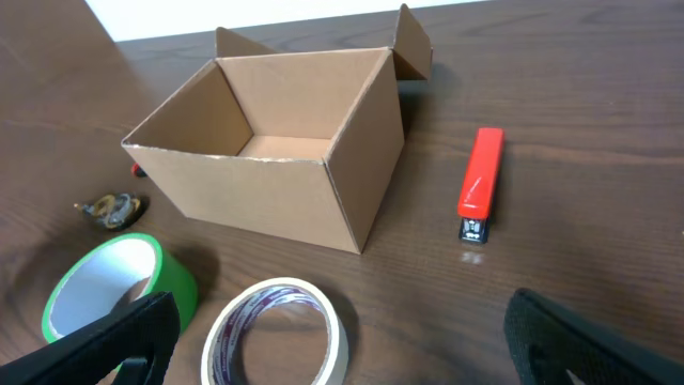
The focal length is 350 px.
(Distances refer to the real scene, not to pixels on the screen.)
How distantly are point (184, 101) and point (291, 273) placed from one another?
0.629 feet

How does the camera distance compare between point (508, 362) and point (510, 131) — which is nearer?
point (508, 362)

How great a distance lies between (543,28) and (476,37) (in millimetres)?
79

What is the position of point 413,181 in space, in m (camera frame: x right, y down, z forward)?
(0.066, -0.009, 0.308)

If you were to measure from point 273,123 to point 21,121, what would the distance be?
61.4 cm

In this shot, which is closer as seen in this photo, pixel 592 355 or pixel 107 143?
pixel 592 355

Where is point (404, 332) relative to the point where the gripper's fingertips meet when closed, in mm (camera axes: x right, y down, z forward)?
(42, 56, 127)

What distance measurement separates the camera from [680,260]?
0.209m

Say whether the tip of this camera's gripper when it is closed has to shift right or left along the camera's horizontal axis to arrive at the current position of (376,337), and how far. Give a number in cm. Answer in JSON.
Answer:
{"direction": "right", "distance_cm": 2.5}

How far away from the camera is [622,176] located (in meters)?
0.258

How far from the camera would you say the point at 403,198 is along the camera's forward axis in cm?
29.8

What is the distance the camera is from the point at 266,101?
1.222 feet

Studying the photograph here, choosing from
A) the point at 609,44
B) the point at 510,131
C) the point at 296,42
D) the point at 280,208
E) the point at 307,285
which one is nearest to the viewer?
the point at 307,285

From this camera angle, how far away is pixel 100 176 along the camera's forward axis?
450mm

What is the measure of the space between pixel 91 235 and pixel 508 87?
18.64 inches

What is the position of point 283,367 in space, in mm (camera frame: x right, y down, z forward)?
(-36, 115, 225)

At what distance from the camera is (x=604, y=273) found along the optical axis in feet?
0.707

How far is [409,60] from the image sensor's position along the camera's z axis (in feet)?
1.028

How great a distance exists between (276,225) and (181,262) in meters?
0.103

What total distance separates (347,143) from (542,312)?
162 mm

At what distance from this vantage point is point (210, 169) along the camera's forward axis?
9.72 inches

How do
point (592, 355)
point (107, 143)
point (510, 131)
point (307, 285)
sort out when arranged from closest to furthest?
point (592, 355) → point (307, 285) → point (510, 131) → point (107, 143)

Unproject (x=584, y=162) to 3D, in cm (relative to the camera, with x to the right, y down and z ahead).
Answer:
(19.7, -2.3, 27.6)

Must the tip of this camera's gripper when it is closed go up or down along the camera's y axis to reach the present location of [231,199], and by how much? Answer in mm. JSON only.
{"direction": "up", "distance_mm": 28}

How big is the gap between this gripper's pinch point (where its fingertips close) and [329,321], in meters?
0.125

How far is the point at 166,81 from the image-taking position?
622 mm
